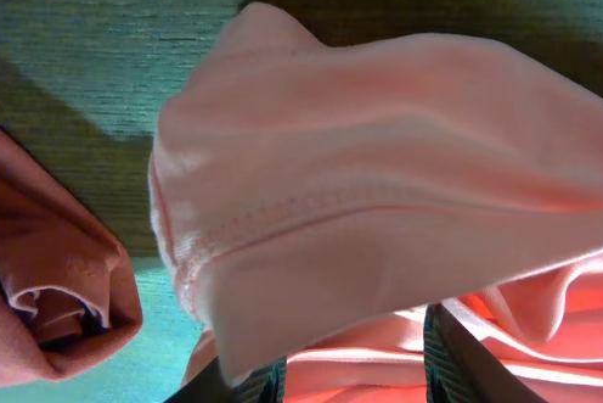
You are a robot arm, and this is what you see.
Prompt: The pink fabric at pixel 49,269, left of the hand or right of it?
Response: left

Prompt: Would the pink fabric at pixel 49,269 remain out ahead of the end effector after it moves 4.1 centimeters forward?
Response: no

